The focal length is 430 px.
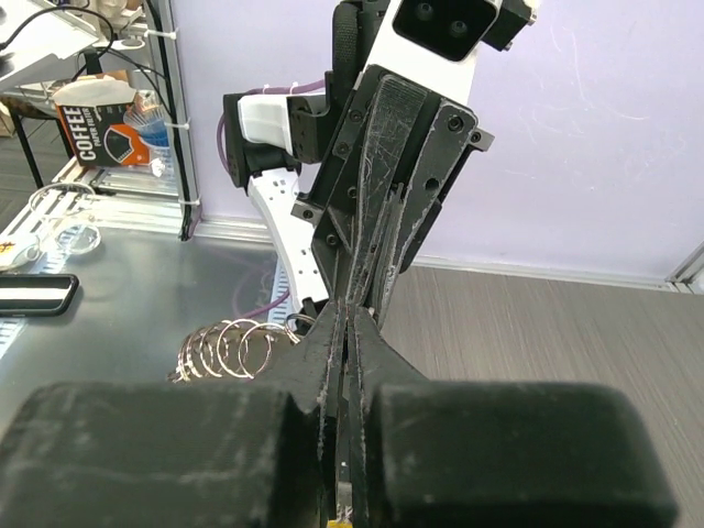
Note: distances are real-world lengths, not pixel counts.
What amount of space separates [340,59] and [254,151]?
292 mm

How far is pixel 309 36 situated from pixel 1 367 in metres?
0.598

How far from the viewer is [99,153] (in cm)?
84.9

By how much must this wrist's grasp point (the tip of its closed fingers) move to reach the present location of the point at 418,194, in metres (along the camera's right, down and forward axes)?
(0.034, -0.051, 0.058)

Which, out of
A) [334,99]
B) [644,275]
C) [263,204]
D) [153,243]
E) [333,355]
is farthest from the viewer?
[644,275]

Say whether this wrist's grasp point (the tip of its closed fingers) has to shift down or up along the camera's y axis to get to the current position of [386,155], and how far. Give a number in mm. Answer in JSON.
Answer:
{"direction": "up", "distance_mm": 69}

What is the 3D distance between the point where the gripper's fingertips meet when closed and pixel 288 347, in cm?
49.9

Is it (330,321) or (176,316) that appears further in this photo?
(176,316)

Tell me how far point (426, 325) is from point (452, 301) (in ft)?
0.253

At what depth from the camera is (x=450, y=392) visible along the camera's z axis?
0.112 feet

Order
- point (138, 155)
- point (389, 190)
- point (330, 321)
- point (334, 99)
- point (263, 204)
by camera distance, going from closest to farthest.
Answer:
point (330, 321)
point (389, 190)
point (334, 99)
point (263, 204)
point (138, 155)

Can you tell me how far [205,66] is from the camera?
0.617 metres

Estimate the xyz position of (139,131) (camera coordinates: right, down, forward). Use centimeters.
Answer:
(-41.5, -25.6, 82.8)

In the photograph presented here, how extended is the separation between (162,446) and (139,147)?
3.149ft

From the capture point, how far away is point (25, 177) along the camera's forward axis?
6.423ft

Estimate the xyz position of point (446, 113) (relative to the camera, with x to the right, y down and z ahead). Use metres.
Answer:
(0.045, -0.073, 0.208)

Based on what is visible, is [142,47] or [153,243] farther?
[153,243]

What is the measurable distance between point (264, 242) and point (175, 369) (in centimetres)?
28.3

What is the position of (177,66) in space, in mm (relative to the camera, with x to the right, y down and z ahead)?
(-244, -273, 592)

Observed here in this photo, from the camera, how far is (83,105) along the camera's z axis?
78.3cm

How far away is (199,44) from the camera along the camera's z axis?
1.953 feet

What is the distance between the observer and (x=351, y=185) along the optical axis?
9.09 inches

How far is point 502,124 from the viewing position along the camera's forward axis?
0.690m

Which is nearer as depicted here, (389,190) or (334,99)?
(389,190)

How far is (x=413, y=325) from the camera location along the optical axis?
69.5 cm

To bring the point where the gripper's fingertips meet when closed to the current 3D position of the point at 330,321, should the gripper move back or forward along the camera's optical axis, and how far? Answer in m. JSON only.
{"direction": "back", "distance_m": 0.027}

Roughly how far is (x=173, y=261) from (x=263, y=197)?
0.267 m
